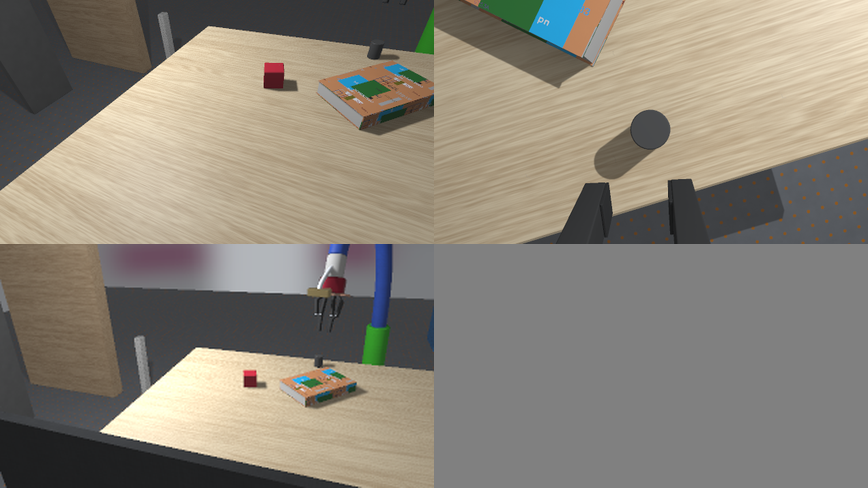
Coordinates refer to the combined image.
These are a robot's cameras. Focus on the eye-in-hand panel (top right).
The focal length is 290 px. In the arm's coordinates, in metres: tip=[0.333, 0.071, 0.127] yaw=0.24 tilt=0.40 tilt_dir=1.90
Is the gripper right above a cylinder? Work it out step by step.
Cylinder: pixel (650, 129)
Where the gripper would land: (655, 163)
Offset right in the image ~ 0.000 m
Offset up in the image ~ 0.028 m
Image right, in the arm's axes = (cos(yaw), sin(yaw)) = (cos(0.24), sin(0.24)) = (0.971, 0.238)
Image up, in the arm's axes = (-sin(yaw), cos(yaw)) = (-0.238, 0.971)
Move = offset right * image right + offset up * image up = 0.000 * (0.971, 0.238) + 0.028 * (-0.238, 0.971) = (-0.007, 0.027) m
Target = tip + move = (0.333, 0.071) + (-0.007, 0.027) = (0.326, 0.098) m
Length of the move = sqrt((-0.007)**2 + 0.027**2) = 0.028 m
Lined up (within 0.02 m)? 0.028 >= 0.02, so no
